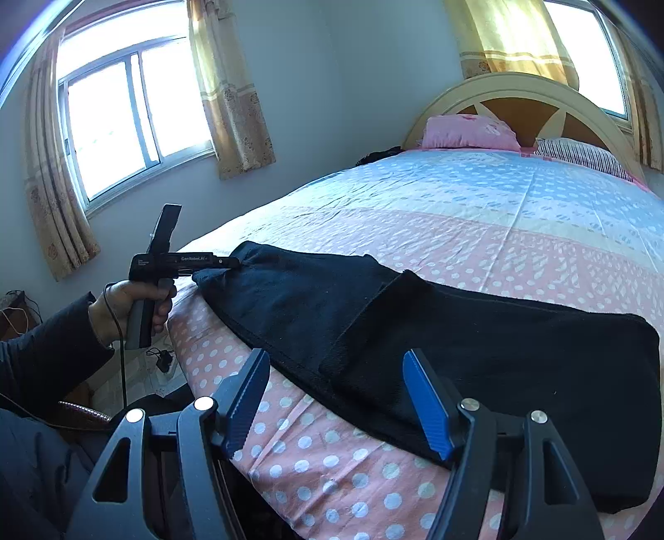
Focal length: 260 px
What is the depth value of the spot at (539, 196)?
40.6 centimetres
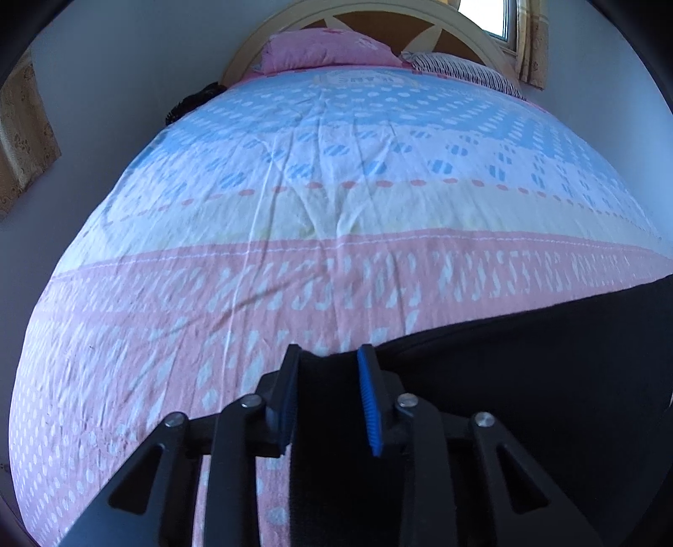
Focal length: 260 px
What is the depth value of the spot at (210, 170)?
25.5 centimetres
